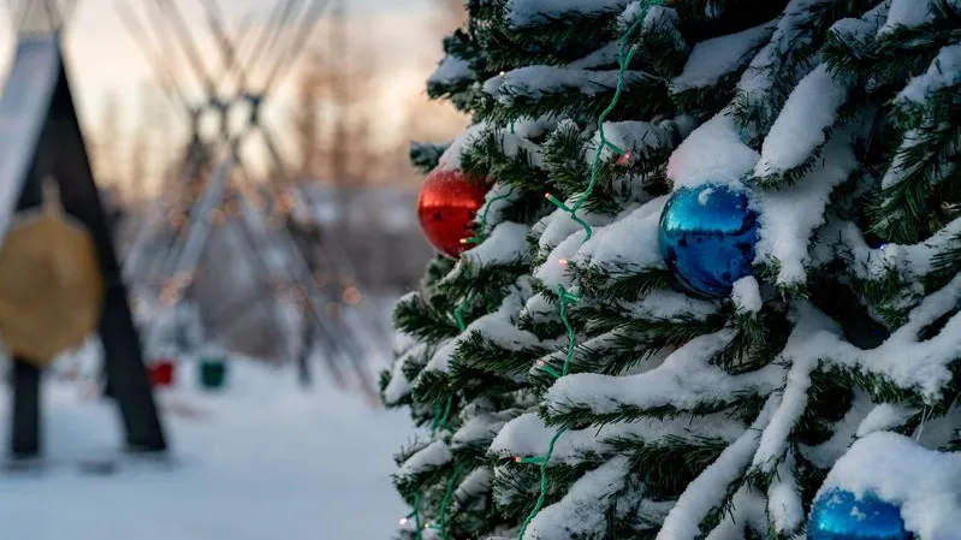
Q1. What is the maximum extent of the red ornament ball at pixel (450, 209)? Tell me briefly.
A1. Looks like 0.08 m.

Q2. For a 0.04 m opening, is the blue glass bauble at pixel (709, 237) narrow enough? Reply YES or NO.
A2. NO

